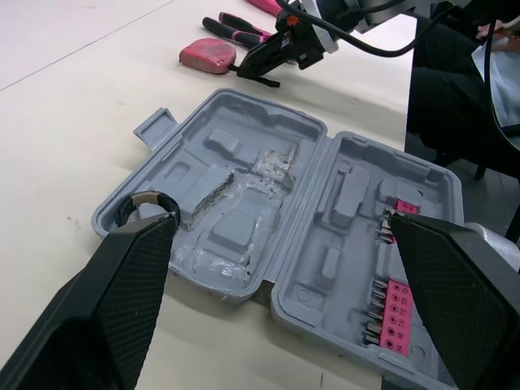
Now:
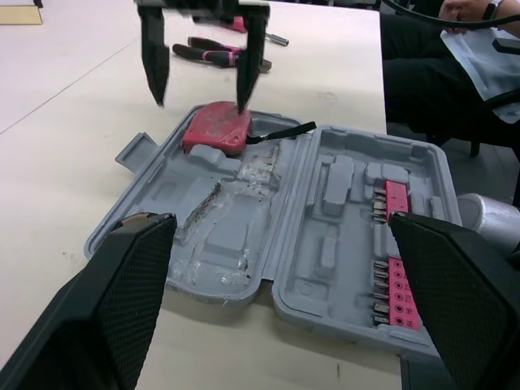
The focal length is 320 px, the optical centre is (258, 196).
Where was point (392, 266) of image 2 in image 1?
[391, 289]
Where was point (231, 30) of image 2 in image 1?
[264, 12]
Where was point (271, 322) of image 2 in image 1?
[265, 322]
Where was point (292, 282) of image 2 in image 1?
[291, 287]
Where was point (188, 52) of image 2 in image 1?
[218, 28]
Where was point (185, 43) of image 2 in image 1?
[216, 18]
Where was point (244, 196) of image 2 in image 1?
[256, 190]
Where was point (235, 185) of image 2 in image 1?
[248, 178]
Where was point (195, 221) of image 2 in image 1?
[204, 208]
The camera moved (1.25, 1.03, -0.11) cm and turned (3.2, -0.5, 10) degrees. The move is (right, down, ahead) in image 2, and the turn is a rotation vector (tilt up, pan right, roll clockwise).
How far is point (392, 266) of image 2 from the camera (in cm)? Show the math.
Same point in image 1: (391, 289)
Lens distortion: small
With the camera's turn undone = (391, 289) rotated by (-3.2, 0.5, -10) degrees = (412, 284)
Parallax in x = 412 − 392 = 20 px
Pixels from centre = 412 − 258 = 154 px
Depth = (focal length × move right − pixels from centre × move ahead) ÷ parallax = (320 × 1.25 − 154 × (-0.11)) ÷ 20 = (400 − (-16.94)) ÷ 20 = 416.94 ÷ 20 = 20.8 cm
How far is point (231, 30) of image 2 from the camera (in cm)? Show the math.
Same point in image 1: (264, 12)
Lens distortion: small
With the camera's turn undone = (264, 12) rotated by (-3.2, 0.5, -10) degrees = (237, 36)
Parallax in x = 237 − 231 = 6 px, too small to triangulate
Estimated depth ≈ 56.1 cm
